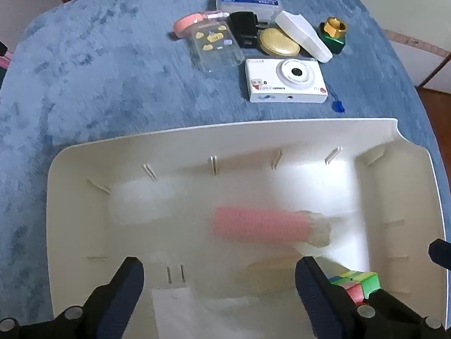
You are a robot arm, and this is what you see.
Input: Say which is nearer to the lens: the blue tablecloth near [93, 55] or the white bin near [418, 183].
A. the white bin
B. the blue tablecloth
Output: A. the white bin
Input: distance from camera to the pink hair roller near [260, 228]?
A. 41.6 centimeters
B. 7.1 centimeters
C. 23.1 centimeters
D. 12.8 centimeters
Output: C. 23.1 centimeters
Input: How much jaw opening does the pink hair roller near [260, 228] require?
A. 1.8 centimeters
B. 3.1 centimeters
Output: B. 3.1 centimeters
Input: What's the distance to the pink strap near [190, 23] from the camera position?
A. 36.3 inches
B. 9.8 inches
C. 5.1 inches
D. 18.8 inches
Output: B. 9.8 inches
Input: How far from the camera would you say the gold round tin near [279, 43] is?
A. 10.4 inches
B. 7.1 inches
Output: A. 10.4 inches
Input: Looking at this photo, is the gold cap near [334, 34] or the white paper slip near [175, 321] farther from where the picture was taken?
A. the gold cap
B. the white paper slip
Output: A. the gold cap
